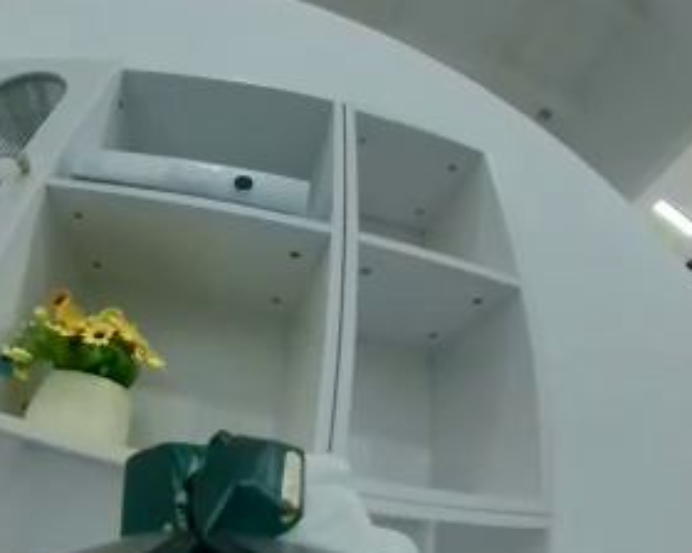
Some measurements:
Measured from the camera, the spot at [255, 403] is 0.57 metres away.
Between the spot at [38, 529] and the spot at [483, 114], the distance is 1.72 metres.
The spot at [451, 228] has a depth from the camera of 0.80 metres.
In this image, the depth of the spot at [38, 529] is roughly 0.33 metres.
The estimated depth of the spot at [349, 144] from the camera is 0.61 metres.
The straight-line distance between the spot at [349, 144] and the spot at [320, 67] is 0.76 metres.
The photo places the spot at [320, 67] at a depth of 1.21 metres.
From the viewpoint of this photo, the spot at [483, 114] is 1.41 metres away.
